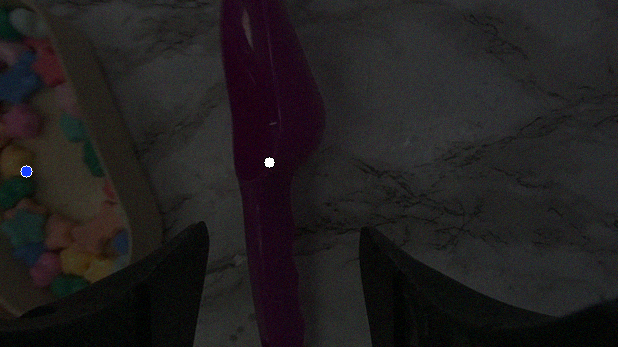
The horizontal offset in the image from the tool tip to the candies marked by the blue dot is 17 cm left.
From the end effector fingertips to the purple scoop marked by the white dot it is 7 cm.
